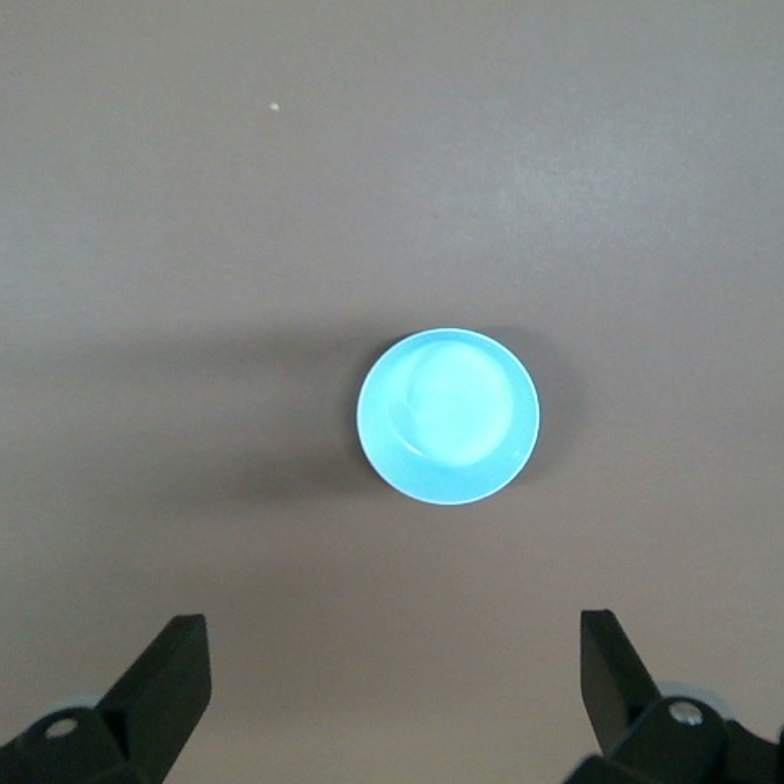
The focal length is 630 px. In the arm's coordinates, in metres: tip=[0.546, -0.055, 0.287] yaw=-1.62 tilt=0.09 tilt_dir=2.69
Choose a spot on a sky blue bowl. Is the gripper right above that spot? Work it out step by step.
Sky blue bowl: at (449, 400)
Where the gripper would land: (432, 395)
Offset right in the image ≈ 0.012 m
Offset up in the image ≈ -0.003 m
Image right, in the arm's axes = (cos(yaw), sin(yaw)) = (cos(-1.62), sin(-1.62)) = (-0.049, -0.999)
Image up, in the arm's axes = (-sin(yaw), cos(yaw)) = (0.999, -0.049)
Move = offset right × image right + offset up × image up = 0.012 × (-0.049, -0.999) + (-0.003) × (0.999, -0.049) = (-0.004, -0.012) m
New position = tip + move = (0.546, -0.055) + (-0.004, -0.012) = (0.542, -0.067) m
Length of the move = √((-0.004)² + (-0.012)²) = 0.013 m
Lined up (within 0.02 m)? 0.013 < 0.02, so yes
